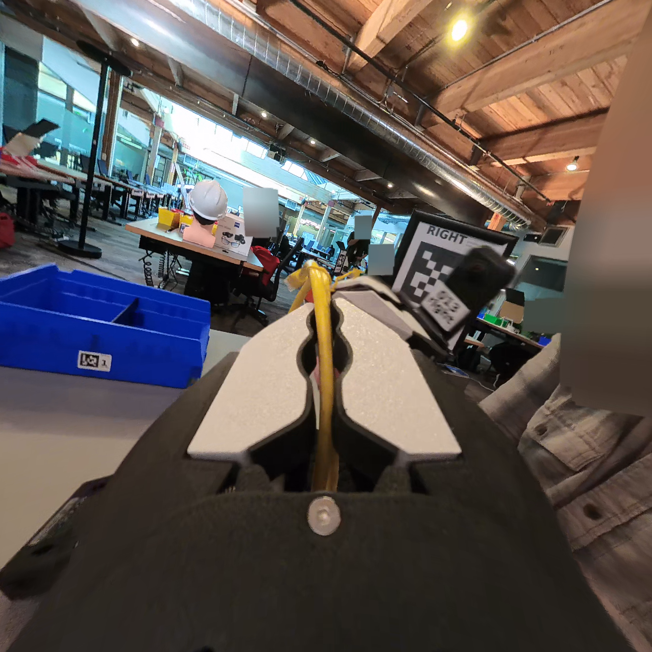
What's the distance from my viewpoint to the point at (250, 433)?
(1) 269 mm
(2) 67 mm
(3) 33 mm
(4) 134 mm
2
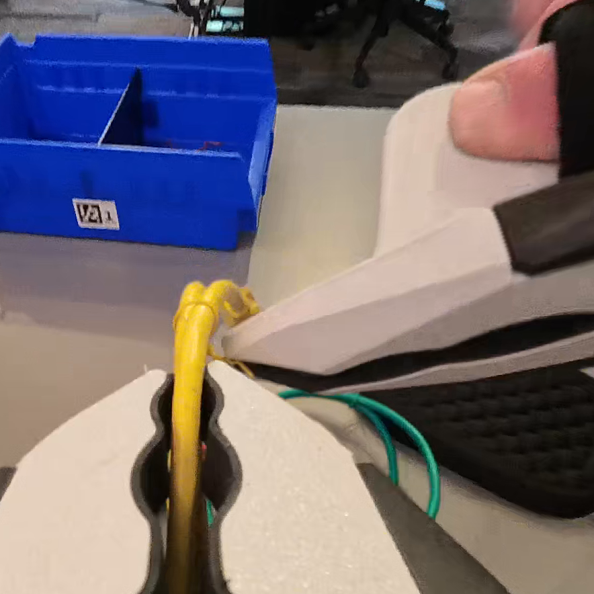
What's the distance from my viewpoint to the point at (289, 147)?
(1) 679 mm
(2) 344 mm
1
